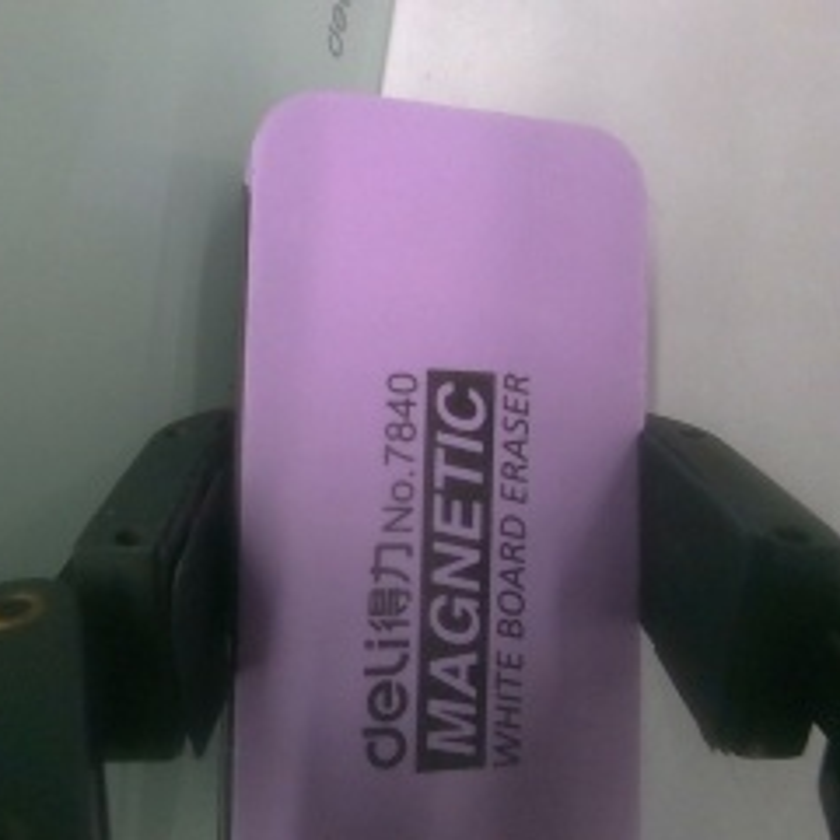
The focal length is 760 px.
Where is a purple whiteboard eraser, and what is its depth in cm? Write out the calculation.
Pixel: (442, 411)
Opposite edges: (241, 466), (633, 473)
Apparent size = sqrt((633 - 241)^2 + (473 - 466)^2) = 392 px
Actual size: about 4.3 cm
Depth = focal length * actual size / apparent size = 760 * 4.3 / 392 = 8.3 cm
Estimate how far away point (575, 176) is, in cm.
8.5
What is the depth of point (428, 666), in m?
0.078
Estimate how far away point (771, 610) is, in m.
0.065
